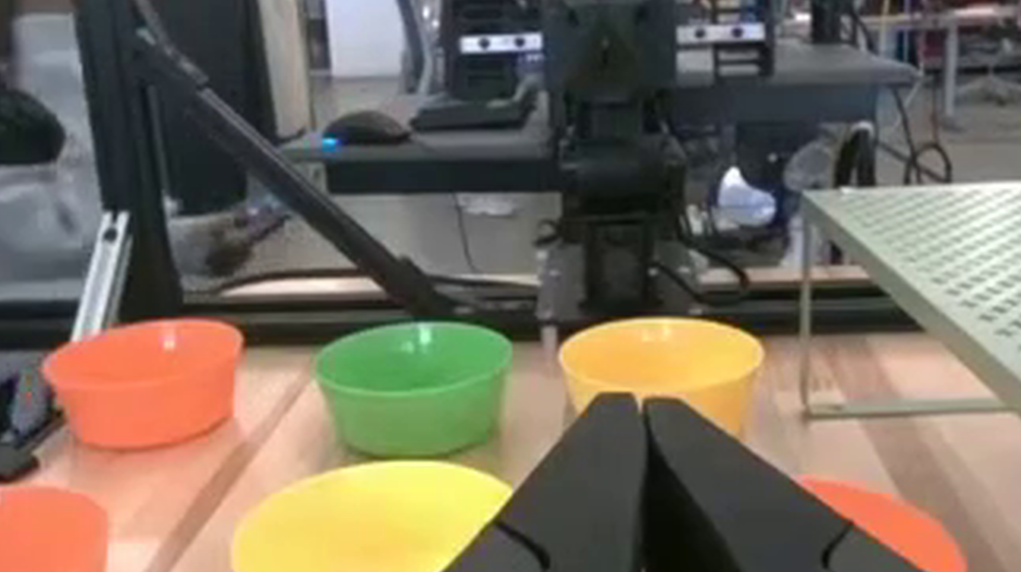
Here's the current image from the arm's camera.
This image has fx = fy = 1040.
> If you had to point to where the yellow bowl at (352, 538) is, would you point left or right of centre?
left
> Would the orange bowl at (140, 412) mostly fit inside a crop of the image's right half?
no
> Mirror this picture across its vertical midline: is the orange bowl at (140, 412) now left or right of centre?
right
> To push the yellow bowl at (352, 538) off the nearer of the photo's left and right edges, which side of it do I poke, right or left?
right
